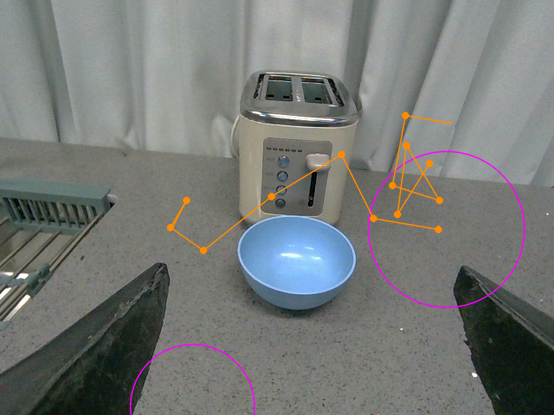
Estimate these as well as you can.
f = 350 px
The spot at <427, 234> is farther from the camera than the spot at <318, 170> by 11.7 cm.
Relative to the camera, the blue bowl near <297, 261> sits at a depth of 45.9 cm.
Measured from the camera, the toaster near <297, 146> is 42.7 cm away.
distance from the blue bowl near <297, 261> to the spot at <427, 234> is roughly 22.8 cm
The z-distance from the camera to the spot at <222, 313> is 38.8 cm.
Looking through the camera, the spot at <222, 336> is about 36.2 cm away.
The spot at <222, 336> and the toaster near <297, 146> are 23.6 cm apart.
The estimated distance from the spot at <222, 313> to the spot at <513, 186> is 65.6 cm.
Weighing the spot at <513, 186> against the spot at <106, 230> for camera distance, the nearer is the spot at <106, 230>.
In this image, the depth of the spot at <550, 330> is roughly 7.0 cm.
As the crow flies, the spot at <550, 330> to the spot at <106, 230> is 53.5 cm.
